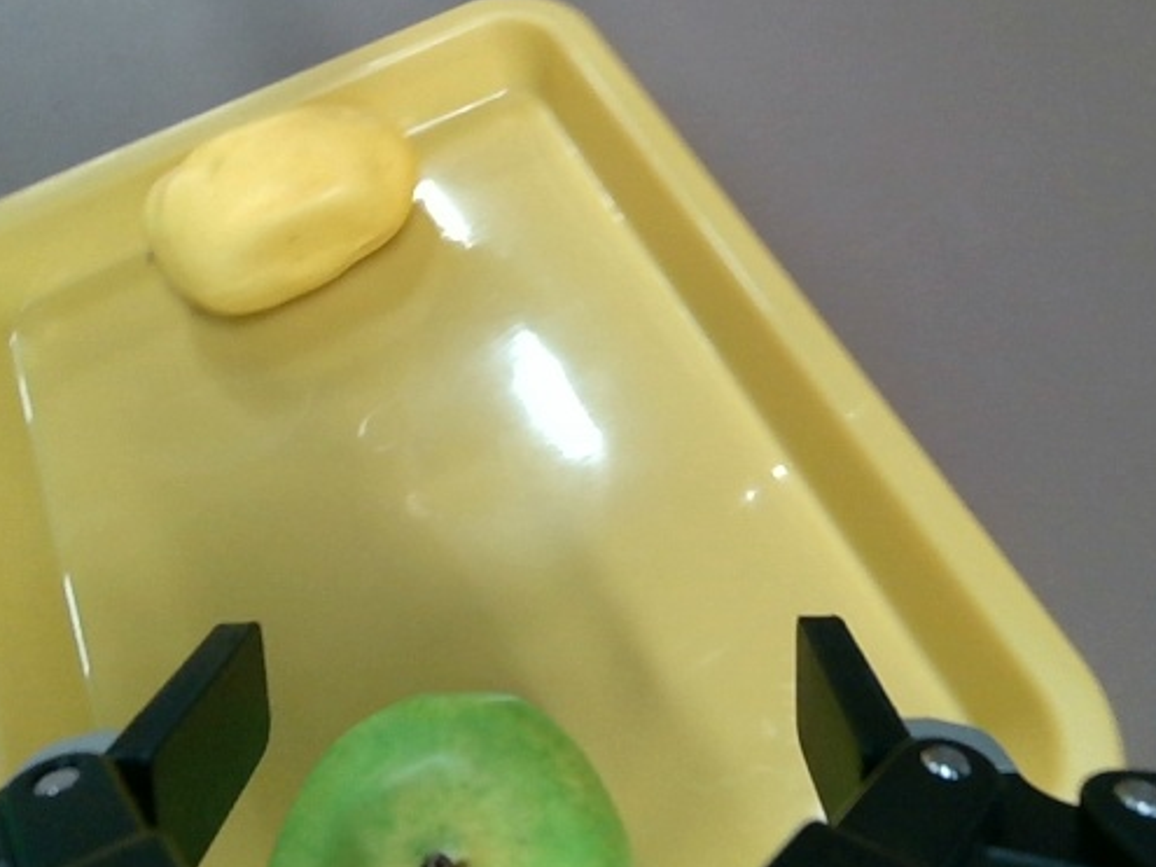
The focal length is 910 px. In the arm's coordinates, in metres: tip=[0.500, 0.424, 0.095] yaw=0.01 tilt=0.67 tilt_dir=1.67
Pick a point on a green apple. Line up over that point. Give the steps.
Green apple: at (447, 791)
Spot straight below the gripper: (576, 731)
Gap right in the image: about -0.020 m
Gap up in the image: about -0.019 m
Image right, in the arm's axes = (cos(yaw), sin(yaw)) = (cos(0.01), sin(0.01)) = (1.000, 0.010)
Image up, in the arm's axes = (-sin(yaw), cos(yaw)) = (-0.010, 1.000)
Move = gap right * image right + gap up * image up = -0.020 * (1.000, 0.010) + (-0.019) * (-0.010, 1.000) = (-0.020, -0.019) m
Target = tip + move = (0.500, 0.424) + (-0.020, -0.019) = (0.480, 0.405) m
Length of the move = sqrt((-0.020)^2 + (-0.019)^2) = 0.028 m
Lined up before the move (within 0.02 m)? 0.028 >= 0.02, so no
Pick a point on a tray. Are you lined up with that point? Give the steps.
Tray: at (554, 459)
Spot straight below the gripper: (576, 731)
Gap right in the image: about -0.005 m
Gap up in the image: about 0.080 m
Image right, in the arm's axes = (cos(yaw), sin(yaw)) = (cos(0.01), sin(0.01)) = (1.000, 0.010)
Image up, in the arm's axes = (-sin(yaw), cos(yaw)) = (-0.010, 1.000)
Move = gap right * image right + gap up * image up = -0.005 * (1.000, 0.010) + 0.080 * (-0.010, 1.000) = (-0.006, 0.080) m
Target = tip + move = (0.500, 0.424) + (-0.006, 0.080) = (0.494, 0.504) m
Length of the move = sqrt((-0.006)^2 + 0.080^2) = 0.080 m
Lined up (within 0.02 m)? 0.080 >= 0.02, so no
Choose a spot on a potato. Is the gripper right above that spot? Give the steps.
Potato: at (300, 190)
Spot straight below the gripper: (576, 731)
Gap right in the image: about -0.082 m
Gap up in the image: about 0.155 m
Image right, in the arm's axes = (cos(yaw), sin(yaw)) = (cos(0.01), sin(0.01)) = (1.000, 0.010)
Image up, in the arm's axes = (-sin(yaw), cos(yaw)) = (-0.010, 1.000)
Move = gap right * image right + gap up * image up = -0.082 * (1.000, 0.010) + 0.155 * (-0.010, 1.000) = (-0.084, 0.154) m
Target = tip + move = (0.500, 0.424) + (-0.084, 0.154) = (0.416, 0.578) m
Length of the move = sqrt((-0.084)^2 + 0.154^2) = 0.175 m
Lined up (within 0.02 m)? 0.175 >= 0.02, so no
